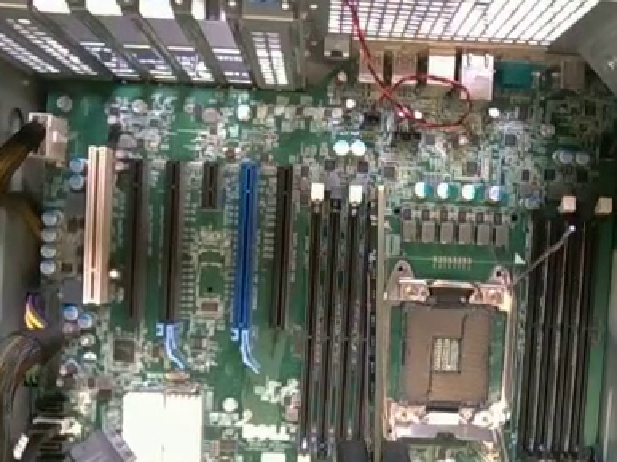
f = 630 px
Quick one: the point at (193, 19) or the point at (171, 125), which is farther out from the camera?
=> the point at (171, 125)
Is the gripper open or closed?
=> Can't tell from this view
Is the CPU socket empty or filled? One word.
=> Empty
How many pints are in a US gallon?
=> There are 8 pints in a US gallon.
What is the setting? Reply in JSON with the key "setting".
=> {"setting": "inside a computer case"}
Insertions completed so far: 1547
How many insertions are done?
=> 1547 insertions
